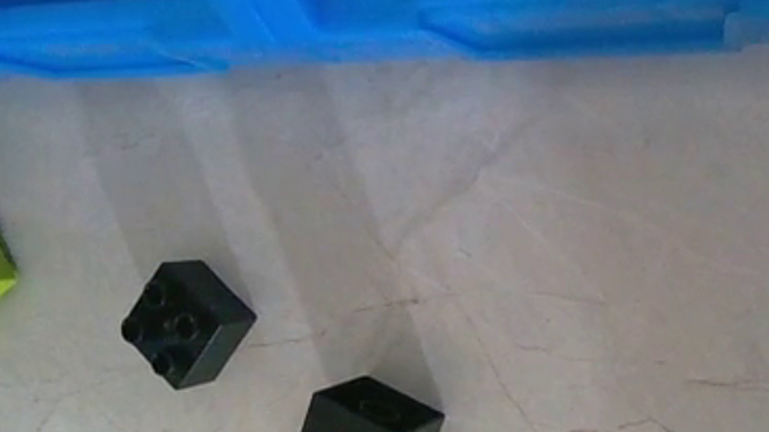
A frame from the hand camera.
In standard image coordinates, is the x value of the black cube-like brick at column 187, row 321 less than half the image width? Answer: Yes
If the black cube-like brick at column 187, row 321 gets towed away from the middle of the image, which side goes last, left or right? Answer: Right
